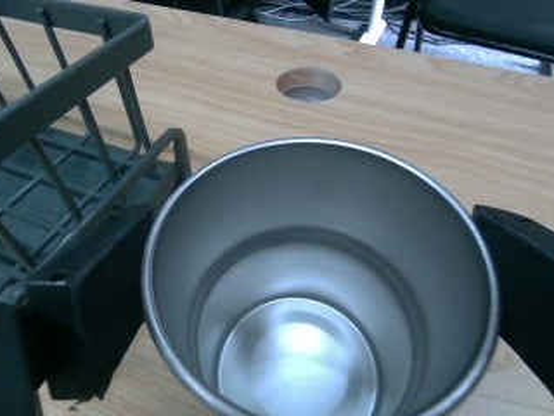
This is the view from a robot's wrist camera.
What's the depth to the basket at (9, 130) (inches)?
3.3 inches.
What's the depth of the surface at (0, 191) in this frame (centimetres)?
16.4 centimetres.
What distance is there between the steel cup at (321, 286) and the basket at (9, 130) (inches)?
3.6 inches.
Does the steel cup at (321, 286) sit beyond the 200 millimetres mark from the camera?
No.
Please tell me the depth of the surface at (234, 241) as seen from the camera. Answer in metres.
0.103 metres.
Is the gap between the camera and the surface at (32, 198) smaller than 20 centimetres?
Yes.
